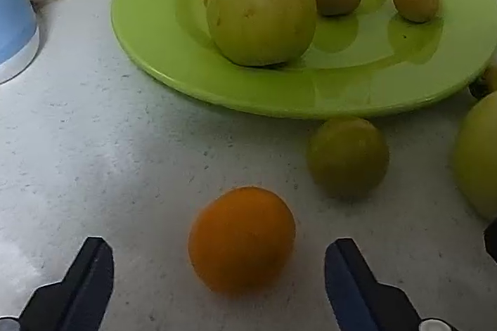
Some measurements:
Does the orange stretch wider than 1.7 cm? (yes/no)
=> yes
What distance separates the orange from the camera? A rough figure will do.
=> roughly 12 cm
